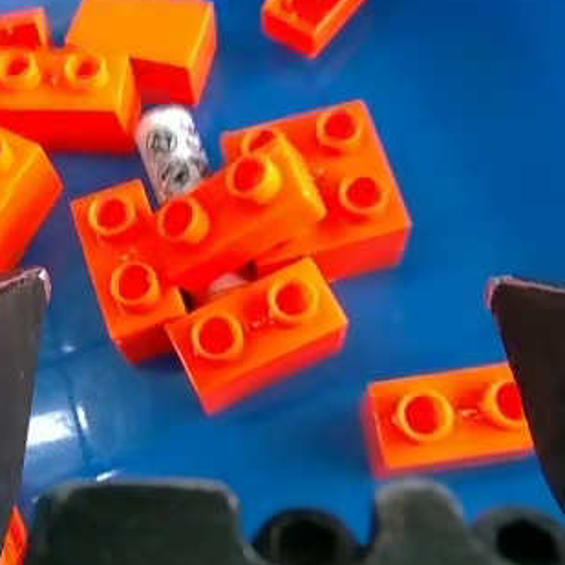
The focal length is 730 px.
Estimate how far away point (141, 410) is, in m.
0.14
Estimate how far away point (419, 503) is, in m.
0.05
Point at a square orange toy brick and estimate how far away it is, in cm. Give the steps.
Location: (450, 417)
Endpoints: (438, 373), (453, 468)
Apparent size = sqrt((453 - 438)**2 + (468 - 373)**2) = 96 px
Actual size ~ 1.7 cm
Depth = focal length * actual size / apparent size = 730 * 1.7 / 96 = 12.9 cm
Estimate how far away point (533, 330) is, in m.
0.09
